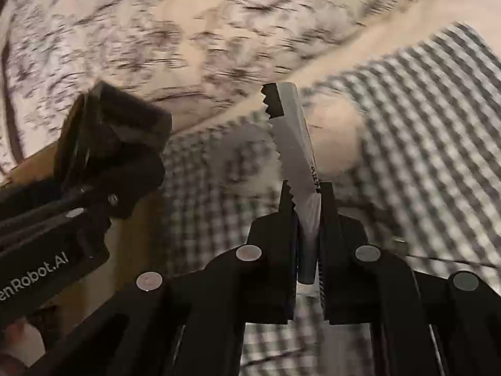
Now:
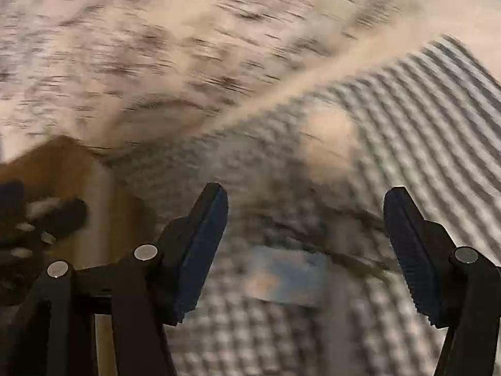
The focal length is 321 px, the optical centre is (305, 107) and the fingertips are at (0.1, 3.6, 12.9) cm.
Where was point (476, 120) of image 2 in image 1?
[485, 111]
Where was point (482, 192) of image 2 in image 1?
[488, 187]
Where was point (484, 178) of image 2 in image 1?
[491, 172]
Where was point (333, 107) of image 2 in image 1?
[340, 97]
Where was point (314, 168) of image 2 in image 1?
[320, 159]
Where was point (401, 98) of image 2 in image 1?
[410, 88]
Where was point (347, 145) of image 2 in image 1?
[353, 135]
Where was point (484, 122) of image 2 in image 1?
[494, 114]
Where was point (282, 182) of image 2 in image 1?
[290, 172]
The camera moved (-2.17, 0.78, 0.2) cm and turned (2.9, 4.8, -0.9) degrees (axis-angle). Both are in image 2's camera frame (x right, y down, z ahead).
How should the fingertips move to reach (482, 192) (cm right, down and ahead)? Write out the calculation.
Same point in image 1: (488, 187)
Lens distortion: noticeable, but triangulation still works here
Without the rotation = (488, 187) rotated by (-2.9, -4.8, 0.9) degrees = (455, 203)
Shift in x = 455 - 482 = -27 px
Pixels from centre = 455 - 305 = 150 px
Depth = (focal length × move right - pixels from centre × move ahead) / shift = (321 × (-2.17) - 150 × 0.2) / (-27) = (-696.57 - 30) / (-27) = -726.57 / (-27) = 26.9 cm
Right of the camera ≈ 17.1 cm
Down from the camera ≈ 8.3 cm
Offset = (right, down, depth) - fingertips = (17.1, 8.3, 26.9) - (0.1, 3.6, 12.9) = (17.0, 4.7, 14.0) cm
Between the fingers? no
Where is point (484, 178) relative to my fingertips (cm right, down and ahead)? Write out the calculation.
Same point in image 1: (491, 172)
Lens distortion: noticeable, but triangulation still works here
Without the rotation = (491, 172) rotated by (-2.9, -4.8, 0.9) degrees = (457, 189)
Shift in x = 457 - 484 = -27 px
Pixels from centre = 457 - 305 = 152 px
Depth = (focal length × move right - pixels from centre × move ahead) / shift = (321 × (-2.17) - 152 × 0.2) / (-27) = (-696.57 - 30.4) / (-27) = -726.97 / (-27) = 26.9 cm
Right of the camera ≈ 17.2 cm
Down from the camera ≈ 6.9 cm
Offset = (right, down, depth) - fingertips = (17.2, 6.9, 26.9) - (0.1, 3.6, 12.9) = (17.1, 3.3, 14.0) cm
Between the fingers? no
